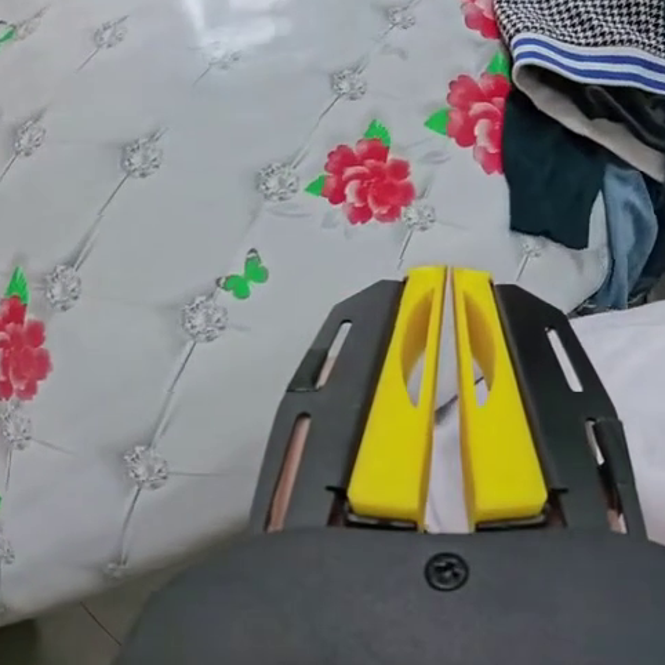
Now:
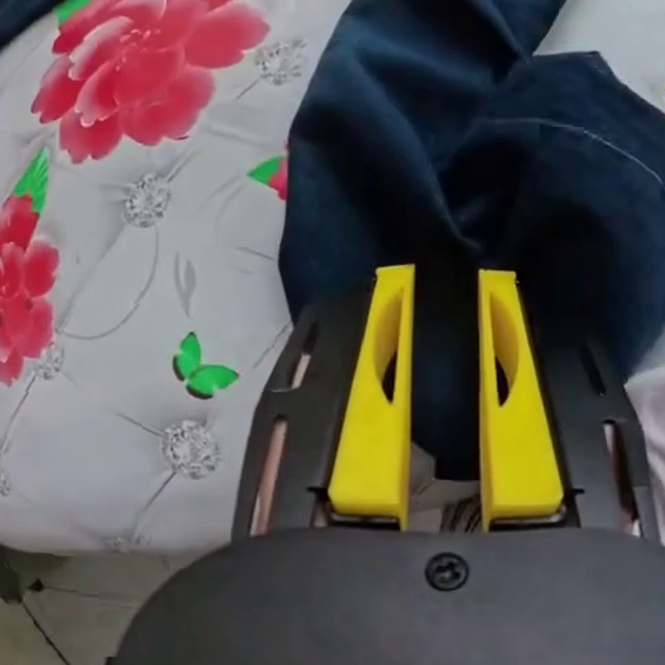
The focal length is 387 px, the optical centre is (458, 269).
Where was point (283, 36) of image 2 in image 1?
out of view
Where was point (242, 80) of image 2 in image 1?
out of view
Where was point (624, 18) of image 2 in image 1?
[239, 98]
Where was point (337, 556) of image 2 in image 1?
on the gripper
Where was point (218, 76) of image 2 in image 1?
out of view
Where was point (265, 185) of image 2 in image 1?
out of view
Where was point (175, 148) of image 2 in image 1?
out of view
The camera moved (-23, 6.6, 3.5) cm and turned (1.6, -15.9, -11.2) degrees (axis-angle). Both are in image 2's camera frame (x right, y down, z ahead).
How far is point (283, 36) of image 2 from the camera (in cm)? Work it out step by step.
In image 1: out of view, so can't triangulate
Estimated depth ~ 22.5 cm
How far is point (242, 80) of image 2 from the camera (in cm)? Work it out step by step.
In image 1: out of view, so can't triangulate
Estimated depth ~ 21.5 cm
